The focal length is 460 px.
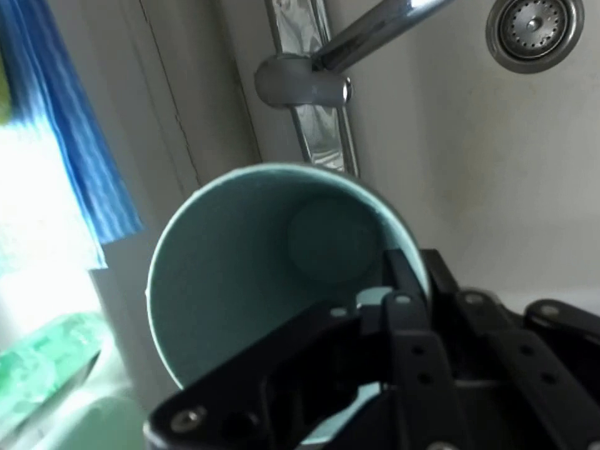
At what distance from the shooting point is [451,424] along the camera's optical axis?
0.07 meters

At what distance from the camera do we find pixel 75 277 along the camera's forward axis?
320mm

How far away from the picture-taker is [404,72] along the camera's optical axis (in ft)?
2.06

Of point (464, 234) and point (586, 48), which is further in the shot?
point (464, 234)

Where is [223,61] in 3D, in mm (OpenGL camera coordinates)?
(-80, 172, -490)

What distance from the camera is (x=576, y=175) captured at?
0.60m

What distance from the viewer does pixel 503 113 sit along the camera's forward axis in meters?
0.61

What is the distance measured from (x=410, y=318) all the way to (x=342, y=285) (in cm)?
15.5

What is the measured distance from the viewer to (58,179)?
0.942ft

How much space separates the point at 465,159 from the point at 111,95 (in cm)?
47.9

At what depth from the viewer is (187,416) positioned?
86 mm

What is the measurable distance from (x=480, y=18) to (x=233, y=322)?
55.4 centimetres

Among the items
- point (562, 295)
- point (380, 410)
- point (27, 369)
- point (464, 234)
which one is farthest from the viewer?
point (464, 234)

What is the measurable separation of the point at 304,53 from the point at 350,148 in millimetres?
105

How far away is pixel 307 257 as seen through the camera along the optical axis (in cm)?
27.1

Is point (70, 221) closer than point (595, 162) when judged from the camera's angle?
Yes

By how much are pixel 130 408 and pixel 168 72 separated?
0.966ft

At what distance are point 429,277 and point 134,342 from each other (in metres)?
0.27

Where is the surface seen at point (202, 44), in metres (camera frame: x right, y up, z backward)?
(-0.097, 0.182, -0.469)

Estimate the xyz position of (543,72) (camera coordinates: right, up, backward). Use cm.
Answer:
(32.0, 20.1, -58.4)

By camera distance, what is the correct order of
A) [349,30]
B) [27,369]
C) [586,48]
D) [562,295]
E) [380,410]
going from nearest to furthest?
[380,410]
[27,369]
[349,30]
[562,295]
[586,48]

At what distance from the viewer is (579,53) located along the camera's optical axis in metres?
0.56

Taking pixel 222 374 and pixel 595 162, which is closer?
pixel 222 374
